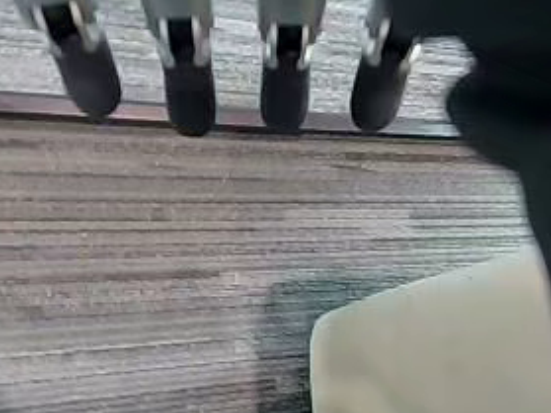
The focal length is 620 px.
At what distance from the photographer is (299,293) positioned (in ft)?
2.242

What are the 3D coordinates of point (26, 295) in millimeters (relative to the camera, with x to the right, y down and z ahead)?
(-238, 85, 576)

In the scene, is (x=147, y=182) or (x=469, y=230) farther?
(x=469, y=230)

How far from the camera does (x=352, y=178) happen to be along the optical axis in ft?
2.489

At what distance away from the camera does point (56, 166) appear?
0.628 metres

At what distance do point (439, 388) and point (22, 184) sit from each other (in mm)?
435

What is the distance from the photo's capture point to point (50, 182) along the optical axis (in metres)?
0.620

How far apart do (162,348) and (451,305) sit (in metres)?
0.309

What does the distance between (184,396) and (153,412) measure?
0.117 feet

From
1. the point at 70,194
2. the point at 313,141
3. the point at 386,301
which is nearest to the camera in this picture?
the point at 386,301

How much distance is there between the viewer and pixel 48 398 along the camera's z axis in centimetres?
55.2

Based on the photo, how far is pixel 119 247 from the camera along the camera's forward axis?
2.053 ft

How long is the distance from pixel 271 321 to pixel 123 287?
163 mm

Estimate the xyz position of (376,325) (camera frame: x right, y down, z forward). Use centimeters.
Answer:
(8.3, 9.8, 50.3)

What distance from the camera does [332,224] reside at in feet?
2.391

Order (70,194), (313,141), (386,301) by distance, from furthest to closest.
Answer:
(313,141)
(70,194)
(386,301)

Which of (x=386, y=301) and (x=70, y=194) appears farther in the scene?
(x=70, y=194)

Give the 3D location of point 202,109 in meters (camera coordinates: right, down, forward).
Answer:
(-0.021, -0.027, 0.183)

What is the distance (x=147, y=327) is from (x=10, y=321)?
0.129 m

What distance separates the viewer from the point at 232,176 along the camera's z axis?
2.293 feet

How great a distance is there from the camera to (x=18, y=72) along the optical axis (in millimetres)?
614

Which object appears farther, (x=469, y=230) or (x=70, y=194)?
(x=469, y=230)

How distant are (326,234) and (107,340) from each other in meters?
0.279
